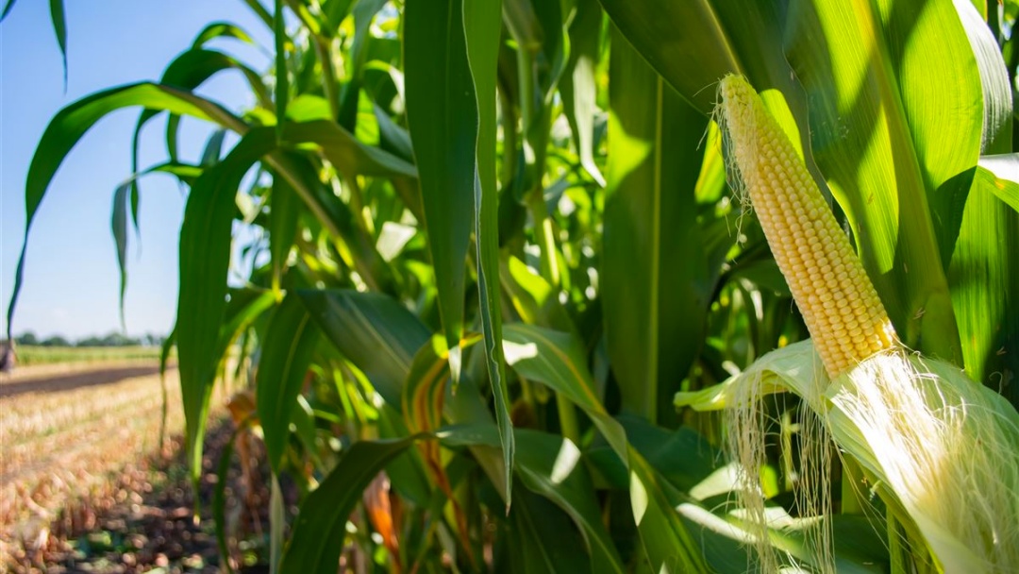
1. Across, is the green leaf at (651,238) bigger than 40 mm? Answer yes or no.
yes
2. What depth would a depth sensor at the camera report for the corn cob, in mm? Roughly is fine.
410
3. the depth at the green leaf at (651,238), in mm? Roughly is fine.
664
